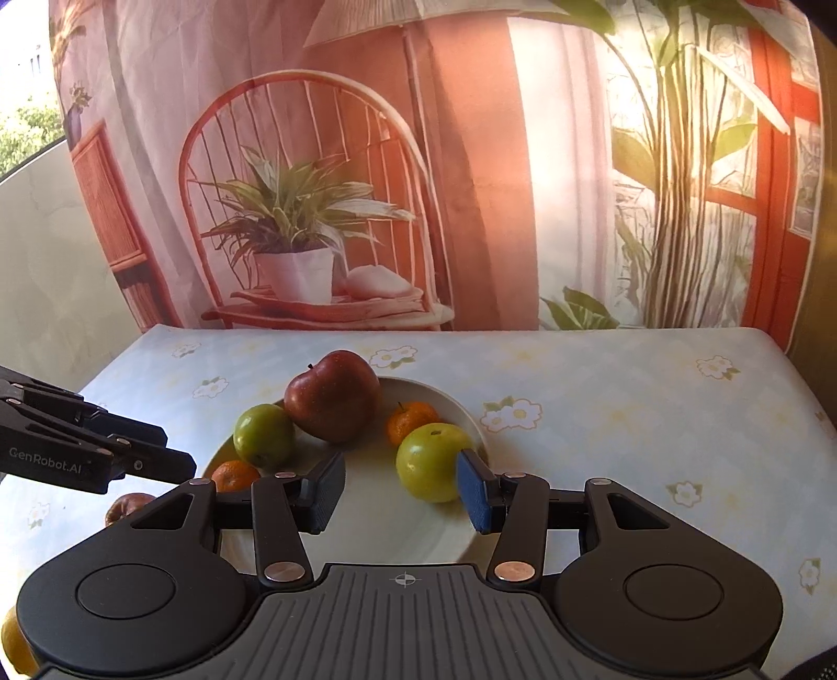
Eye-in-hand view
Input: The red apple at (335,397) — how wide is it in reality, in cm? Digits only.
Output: 6.3
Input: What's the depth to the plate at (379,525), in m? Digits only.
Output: 0.221
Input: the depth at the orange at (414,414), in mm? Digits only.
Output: 253
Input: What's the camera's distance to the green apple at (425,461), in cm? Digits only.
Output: 20.5
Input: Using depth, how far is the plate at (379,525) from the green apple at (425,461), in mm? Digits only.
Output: 54
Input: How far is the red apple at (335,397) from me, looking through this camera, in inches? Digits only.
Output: 9.9
